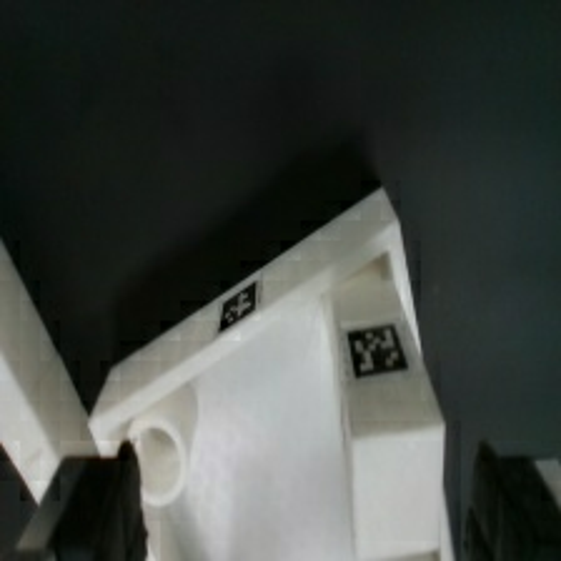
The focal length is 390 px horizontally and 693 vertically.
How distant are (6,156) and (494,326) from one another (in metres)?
0.266

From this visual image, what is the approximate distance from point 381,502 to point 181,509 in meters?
0.154

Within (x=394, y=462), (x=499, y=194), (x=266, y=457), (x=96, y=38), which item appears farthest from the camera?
(x=266, y=457)

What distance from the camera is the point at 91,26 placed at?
186 millimetres

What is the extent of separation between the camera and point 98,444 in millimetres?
205

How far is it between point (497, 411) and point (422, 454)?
139 mm

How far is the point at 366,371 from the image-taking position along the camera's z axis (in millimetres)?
150

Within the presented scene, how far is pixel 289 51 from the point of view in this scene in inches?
7.52

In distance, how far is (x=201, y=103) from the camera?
7.69 inches

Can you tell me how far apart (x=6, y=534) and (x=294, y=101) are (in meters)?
0.240

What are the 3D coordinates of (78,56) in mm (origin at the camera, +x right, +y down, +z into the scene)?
(-98, -59, 189)

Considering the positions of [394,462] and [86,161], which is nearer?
[394,462]

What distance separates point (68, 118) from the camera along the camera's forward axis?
0.640 ft

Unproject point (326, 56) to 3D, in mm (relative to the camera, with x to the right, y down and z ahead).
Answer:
(20, -60, 192)

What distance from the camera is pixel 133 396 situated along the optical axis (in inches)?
7.90

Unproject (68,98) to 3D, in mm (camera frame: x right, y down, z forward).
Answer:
(-105, -48, 193)

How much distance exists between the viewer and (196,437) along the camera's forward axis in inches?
9.28

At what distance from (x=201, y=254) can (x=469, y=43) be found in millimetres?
147

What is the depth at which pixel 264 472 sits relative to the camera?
243 mm

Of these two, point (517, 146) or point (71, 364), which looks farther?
point (71, 364)

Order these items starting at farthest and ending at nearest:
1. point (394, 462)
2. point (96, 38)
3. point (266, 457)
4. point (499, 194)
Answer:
point (266, 457) → point (499, 194) → point (96, 38) → point (394, 462)

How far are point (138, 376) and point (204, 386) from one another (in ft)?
0.121

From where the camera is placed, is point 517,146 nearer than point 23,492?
Yes
